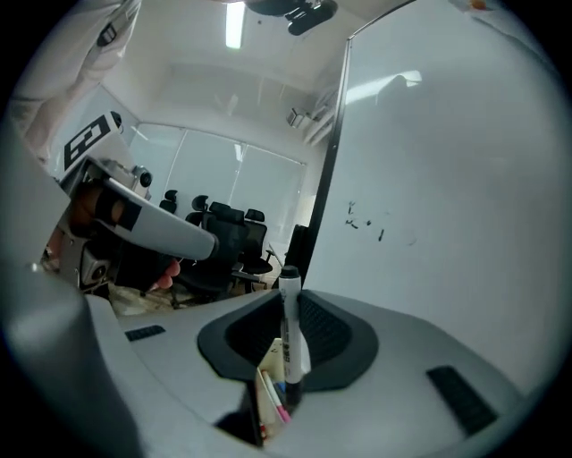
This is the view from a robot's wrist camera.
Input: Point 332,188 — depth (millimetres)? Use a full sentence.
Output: Looking through the camera, point 332,188 is about 160 mm away.
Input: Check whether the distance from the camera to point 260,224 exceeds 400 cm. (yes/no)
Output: No
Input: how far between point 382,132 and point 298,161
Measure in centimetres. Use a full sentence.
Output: The distance separating point 382,132 and point 298,161 is roughly 250.7 cm.
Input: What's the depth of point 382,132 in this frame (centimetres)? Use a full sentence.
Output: Point 382,132 is at a depth of 10.6 cm.
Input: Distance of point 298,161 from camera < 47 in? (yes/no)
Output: No
